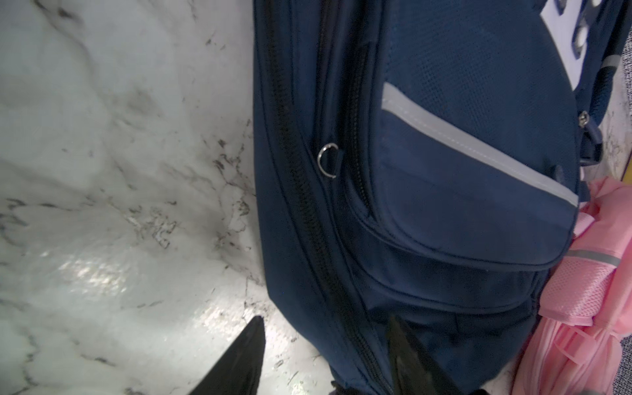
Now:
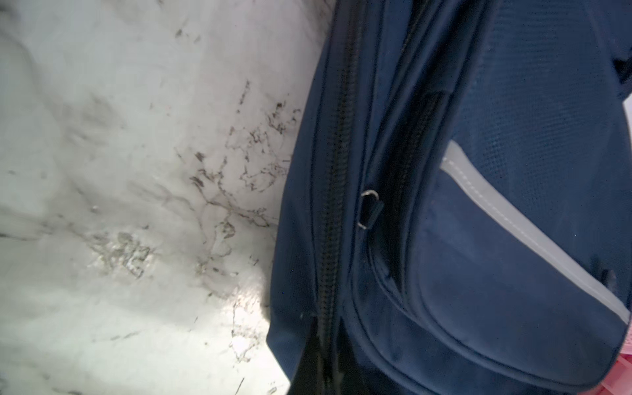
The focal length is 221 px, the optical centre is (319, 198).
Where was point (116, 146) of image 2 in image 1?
[153, 131]
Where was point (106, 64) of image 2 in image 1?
[149, 63]
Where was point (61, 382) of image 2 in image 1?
[90, 348]
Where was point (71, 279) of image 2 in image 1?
[106, 248]
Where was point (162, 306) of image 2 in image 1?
[184, 276]
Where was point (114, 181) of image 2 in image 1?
[150, 161]
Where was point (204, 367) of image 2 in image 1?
[218, 337]
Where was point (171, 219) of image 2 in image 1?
[196, 196]
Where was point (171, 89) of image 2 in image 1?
[200, 85]
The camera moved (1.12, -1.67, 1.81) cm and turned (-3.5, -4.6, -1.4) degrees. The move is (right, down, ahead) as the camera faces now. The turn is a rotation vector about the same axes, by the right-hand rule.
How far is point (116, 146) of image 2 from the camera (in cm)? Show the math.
In image 1: (153, 131)
Lens distortion: small
With the camera's turn undone = (153, 131) rotated by (3.5, 4.6, 1.4) degrees = (178, 116)
Disparity in x = 178 - 116 = 62 px
Pixels from centre = 178 - 319 = -141 px
Depth = (focal length · move right - pixels from centre · move ahead) / disparity = (221 · 1.12 - (-141) · 1.81) / 62 = (247.52 - (-255.21)) / 62 = 502.73 / 62 = 8.1 cm
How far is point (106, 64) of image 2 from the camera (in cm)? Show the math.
In image 1: (149, 63)
Lens distortion: small, but non-square pixels can throw off triangulation
Depth ≈ 7.5 cm
